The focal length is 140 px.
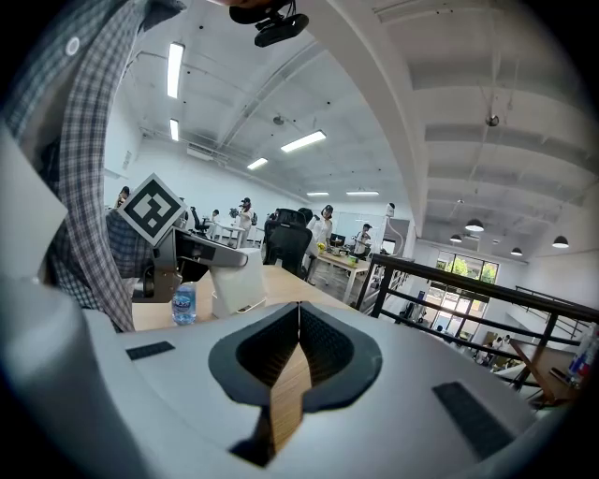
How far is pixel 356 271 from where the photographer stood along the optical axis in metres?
1.762

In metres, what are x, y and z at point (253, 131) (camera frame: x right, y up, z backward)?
(-1.374, 3.039, -3.561)

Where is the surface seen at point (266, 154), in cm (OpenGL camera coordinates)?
(-128.9, 306.6, -500.9)

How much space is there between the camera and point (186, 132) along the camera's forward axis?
130.26 inches

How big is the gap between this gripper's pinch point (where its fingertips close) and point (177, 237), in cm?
16.3

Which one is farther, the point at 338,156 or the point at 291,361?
the point at 338,156

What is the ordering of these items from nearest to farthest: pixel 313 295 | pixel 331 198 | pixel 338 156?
pixel 313 295 < pixel 338 156 < pixel 331 198

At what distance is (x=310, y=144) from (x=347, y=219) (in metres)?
3.250

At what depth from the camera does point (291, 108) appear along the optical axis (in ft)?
8.135

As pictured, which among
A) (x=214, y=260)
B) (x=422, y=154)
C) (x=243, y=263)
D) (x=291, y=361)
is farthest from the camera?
(x=422, y=154)

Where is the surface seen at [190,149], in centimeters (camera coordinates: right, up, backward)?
(-362.2, 281.7, -360.5)

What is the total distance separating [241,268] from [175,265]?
0.343 ft

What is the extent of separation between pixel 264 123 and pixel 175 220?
13.923 feet

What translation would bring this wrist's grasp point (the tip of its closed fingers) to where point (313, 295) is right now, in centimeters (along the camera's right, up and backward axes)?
(7.4, -25.1, -56.2)

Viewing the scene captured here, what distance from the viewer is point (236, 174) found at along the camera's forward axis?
5.170m

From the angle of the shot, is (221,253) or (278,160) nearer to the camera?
(221,253)

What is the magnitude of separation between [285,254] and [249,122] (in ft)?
12.633

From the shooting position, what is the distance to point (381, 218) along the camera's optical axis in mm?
5035

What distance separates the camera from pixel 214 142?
391.6 centimetres

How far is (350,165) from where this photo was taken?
14.580 feet

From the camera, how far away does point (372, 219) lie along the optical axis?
518.8 centimetres

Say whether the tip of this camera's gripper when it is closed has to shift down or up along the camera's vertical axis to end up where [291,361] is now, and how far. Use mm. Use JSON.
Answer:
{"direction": "down", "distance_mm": 249}

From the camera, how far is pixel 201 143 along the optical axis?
3703 mm

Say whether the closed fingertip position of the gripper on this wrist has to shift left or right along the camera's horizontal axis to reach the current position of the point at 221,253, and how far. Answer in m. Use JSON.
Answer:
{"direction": "left", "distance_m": 0.108}

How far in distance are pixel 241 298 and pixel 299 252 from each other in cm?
112.9

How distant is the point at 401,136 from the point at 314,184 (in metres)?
5.789

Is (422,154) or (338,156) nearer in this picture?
(422,154)
